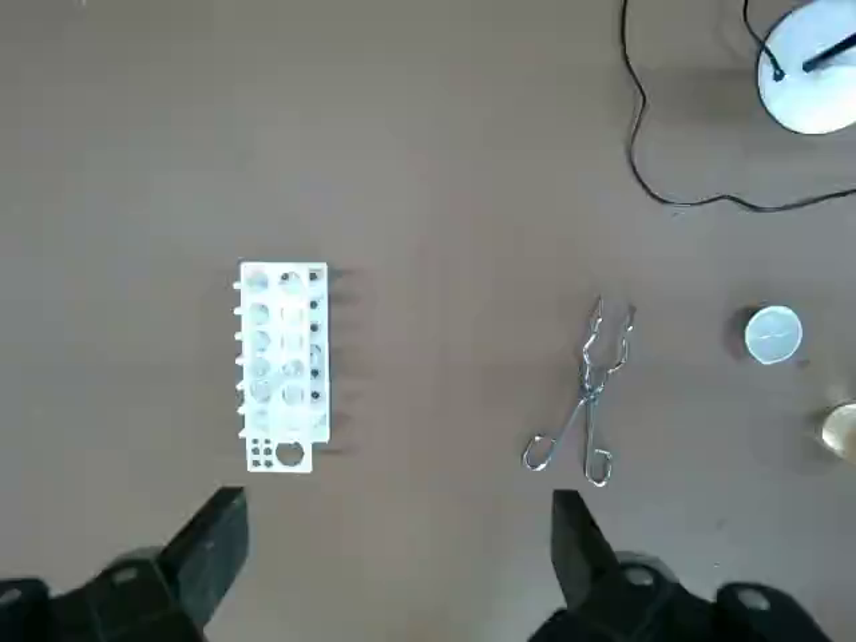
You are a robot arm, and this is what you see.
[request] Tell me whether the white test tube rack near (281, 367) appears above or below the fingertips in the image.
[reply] above
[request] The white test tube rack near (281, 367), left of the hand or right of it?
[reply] left
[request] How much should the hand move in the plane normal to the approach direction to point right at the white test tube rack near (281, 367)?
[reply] 15.3 cm left, 3.8 cm down
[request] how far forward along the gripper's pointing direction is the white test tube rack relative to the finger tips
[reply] 37.9 cm
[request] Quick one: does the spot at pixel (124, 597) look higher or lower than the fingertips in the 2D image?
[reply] lower
